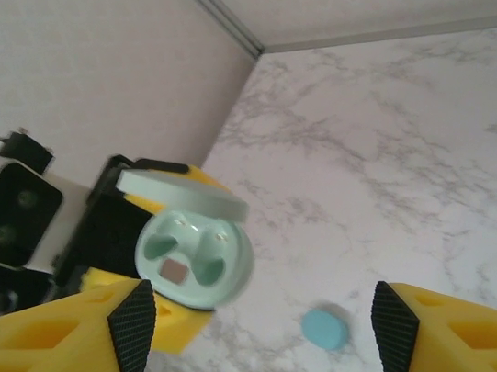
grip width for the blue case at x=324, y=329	4 centimeters.
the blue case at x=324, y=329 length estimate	6 centimeters.
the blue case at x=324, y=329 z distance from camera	44 centimeters.
